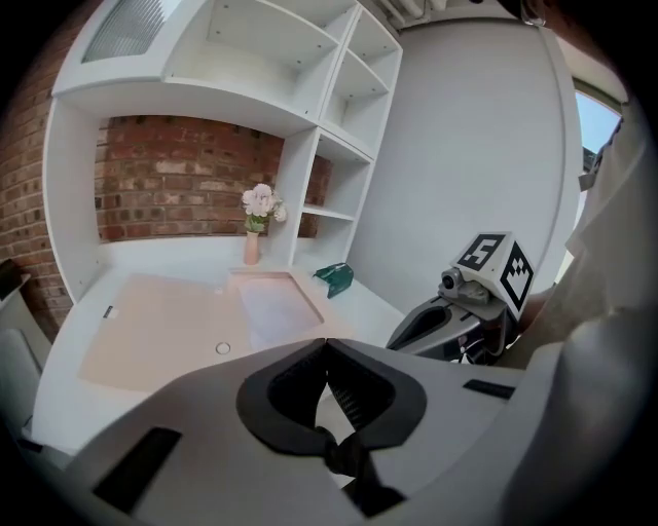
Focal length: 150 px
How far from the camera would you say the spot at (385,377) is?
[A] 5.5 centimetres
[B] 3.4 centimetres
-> A
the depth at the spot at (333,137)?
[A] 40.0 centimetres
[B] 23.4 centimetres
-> A
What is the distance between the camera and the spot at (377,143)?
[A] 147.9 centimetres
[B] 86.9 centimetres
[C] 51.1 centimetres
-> C
